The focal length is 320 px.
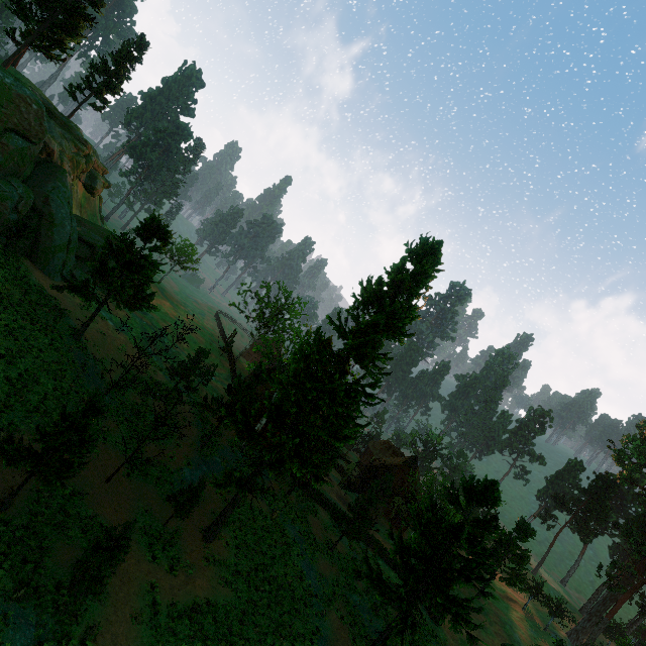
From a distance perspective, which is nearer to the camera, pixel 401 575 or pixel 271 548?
pixel 401 575

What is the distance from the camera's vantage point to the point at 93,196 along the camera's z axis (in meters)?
46.1

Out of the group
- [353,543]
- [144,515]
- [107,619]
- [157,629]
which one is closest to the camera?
[107,619]

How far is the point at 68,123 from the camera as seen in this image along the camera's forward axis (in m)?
37.8

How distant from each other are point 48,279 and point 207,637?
30.7 m

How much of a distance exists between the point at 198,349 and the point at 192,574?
57.2ft

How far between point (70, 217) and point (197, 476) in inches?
1074

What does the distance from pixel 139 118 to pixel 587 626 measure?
12920 cm

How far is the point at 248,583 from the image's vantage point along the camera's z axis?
67.5ft

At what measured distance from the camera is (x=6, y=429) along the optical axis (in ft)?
54.5

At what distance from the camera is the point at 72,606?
43.2ft

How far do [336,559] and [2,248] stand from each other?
122 ft

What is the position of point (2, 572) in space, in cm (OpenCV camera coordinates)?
(-1198, 934, 1207)

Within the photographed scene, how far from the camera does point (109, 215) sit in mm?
76062

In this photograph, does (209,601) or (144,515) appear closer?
(209,601)

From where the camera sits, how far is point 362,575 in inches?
858

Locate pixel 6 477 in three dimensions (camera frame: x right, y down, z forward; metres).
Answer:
(-14.75, 7.22, 15.05)

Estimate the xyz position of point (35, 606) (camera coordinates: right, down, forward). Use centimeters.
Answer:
(-1087, 1072, 1223)

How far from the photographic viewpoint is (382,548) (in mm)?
34062

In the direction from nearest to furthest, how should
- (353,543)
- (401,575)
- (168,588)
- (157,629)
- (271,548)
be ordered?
(157,629)
(168,588)
(401,575)
(271,548)
(353,543)

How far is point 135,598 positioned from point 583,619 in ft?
217

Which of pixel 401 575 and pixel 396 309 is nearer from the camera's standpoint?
pixel 396 309

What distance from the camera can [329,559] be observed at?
27000mm
